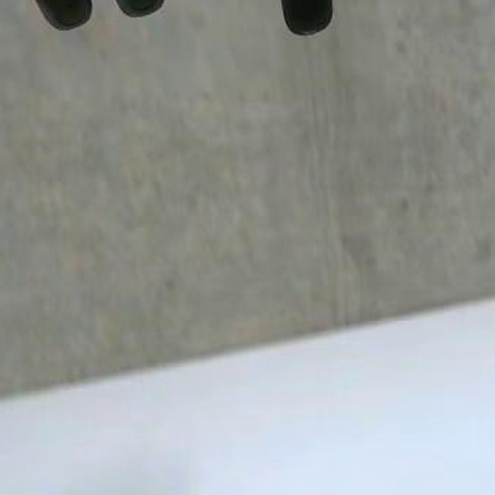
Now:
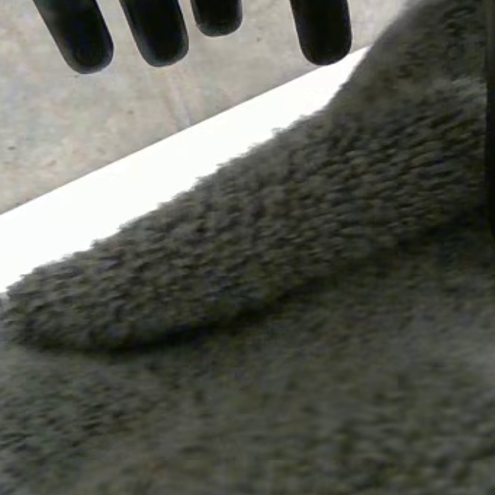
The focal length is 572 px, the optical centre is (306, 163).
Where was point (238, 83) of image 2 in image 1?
[391, 303]
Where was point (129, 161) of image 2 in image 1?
[293, 349]
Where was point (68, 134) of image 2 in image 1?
[258, 314]
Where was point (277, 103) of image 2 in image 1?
[415, 340]
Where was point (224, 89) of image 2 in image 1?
[378, 305]
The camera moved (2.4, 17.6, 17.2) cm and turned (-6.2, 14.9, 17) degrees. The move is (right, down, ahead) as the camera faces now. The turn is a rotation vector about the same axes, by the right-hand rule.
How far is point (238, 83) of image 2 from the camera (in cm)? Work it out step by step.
In image 1: (391, 303)
Lens distortion: small
Corrected for the turn = (391, 303) rotated by (6.2, -14.9, -17) degrees = (270, 230)
Shift in y = 230 - 83 = 147 px
Pixels from centre = 230 - 163 = 67 px
Depth = (focal length * move down - pixels from centre * move ahead) / shift = (572 * 17.6 - 67 * 17.2) / 147 = (10067.2 - 1152.4) / 147 = 8914.8 / 147 = 60.6 cm
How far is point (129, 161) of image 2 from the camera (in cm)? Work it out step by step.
In image 1: (293, 349)
Lens distortion: small
Corrected for the turn = (293, 349) rotated by (6.2, -14.9, -17) degrees = (192, 305)
Shift in y = 305 - 161 = 144 px
Pixels from centre = 305 - 163 = 142 px
Depth = (focal length * move down - pixels from centre * move ahead) / shift = (572 * 17.6 - 142 * 17.2) / 144 = (10067.2 - 2442.4) / 144 = 7624.8 / 144 = 53.0 cm
